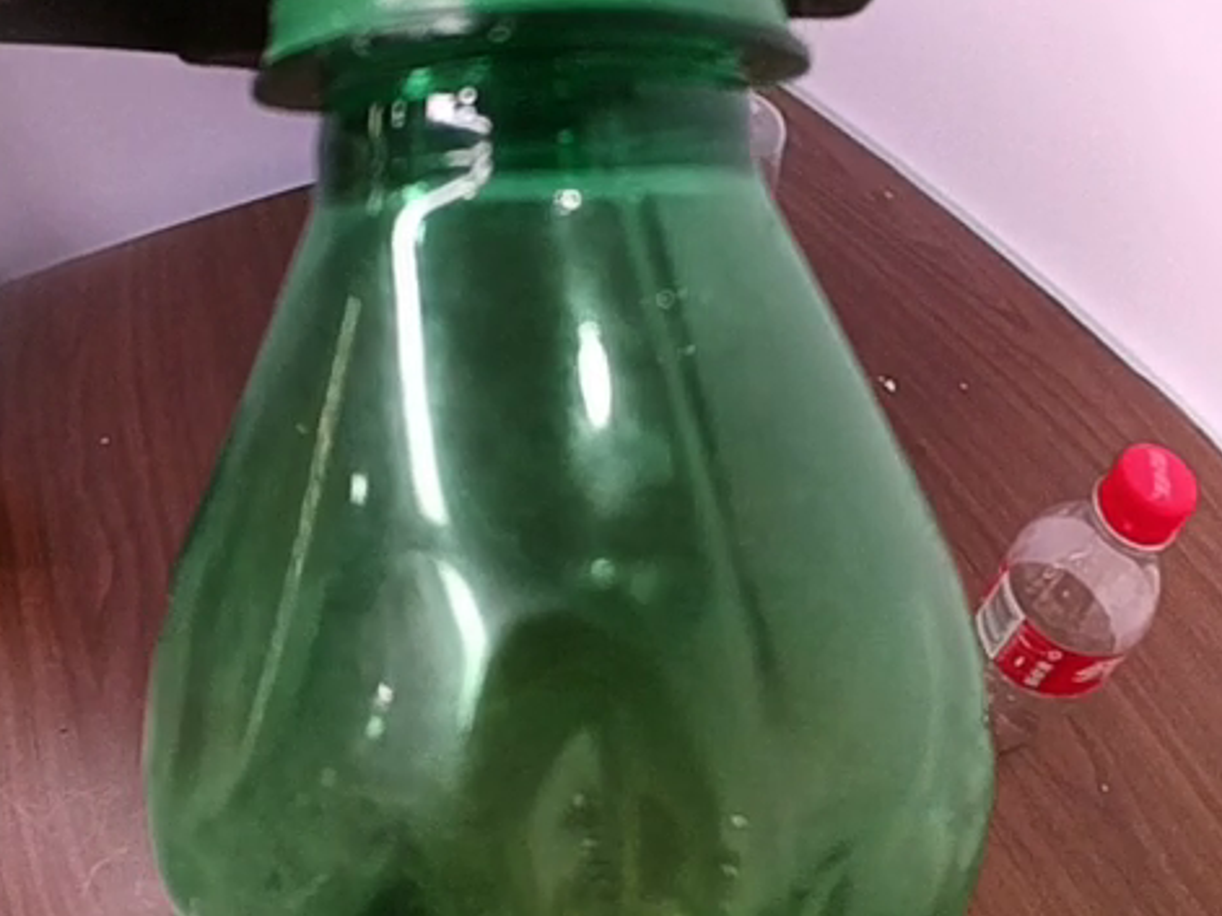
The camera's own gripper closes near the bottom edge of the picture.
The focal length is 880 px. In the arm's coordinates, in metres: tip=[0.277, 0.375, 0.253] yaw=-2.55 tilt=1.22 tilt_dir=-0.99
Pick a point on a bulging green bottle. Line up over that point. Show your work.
Bulging green bottle: at (559, 616)
Going straight down, the gripper lands at: (610, 873)
Offset right in the image ≈ -0.004 m
Offset up in the image ≈ -0.003 m
Image right, in the arm's axes = (cos(yaw), sin(yaw)) = (cos(-2.55), sin(-2.55)) = (-0.830, -0.558)
Image up, in the arm's axes = (-sin(yaw), cos(yaw)) = (0.558, -0.830)
Move = offset right × image right + offset up × image up = -0.004 × (-0.830, -0.558) + (-0.003) × (0.558, -0.830) = (0.002, 0.005) m
Target = tip + move = (0.277, 0.375) + (0.002, 0.005) = (0.279, 0.380) m
Length of the move = √(0.002² + 0.005²) = 0.005 m
Lined up to begin with (within 0.02 m)? 0.005 < 0.02, so yes
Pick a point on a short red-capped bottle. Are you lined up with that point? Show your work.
Short red-capped bottle: at (1078, 603)
Going straight down, the gripper lands at: (610, 873)
Offset right in the image ≈ 0.162 m
Offset up in the image ≈ 0.113 m
Image right, in the arm's axes = (cos(yaw), sin(yaw)) = (cos(-2.55), sin(-2.55)) = (-0.830, -0.558)
Image up, in the arm's axes = (-sin(yaw), cos(yaw)) = (0.558, -0.830)
Move = offset right × image right + offset up × image up = 0.162 × (-0.830, -0.558) + 0.113 × (0.558, -0.830) = (-0.071, -0.184) m
Target = tip + move = (0.277, 0.375) + (-0.071, -0.184) = (0.206, 0.191) m
Length of the move = √((-0.071)² + (-0.184)²) = 0.197 m
Lined up (within 0.02 m)? 0.197 ≥ 0.02, so no
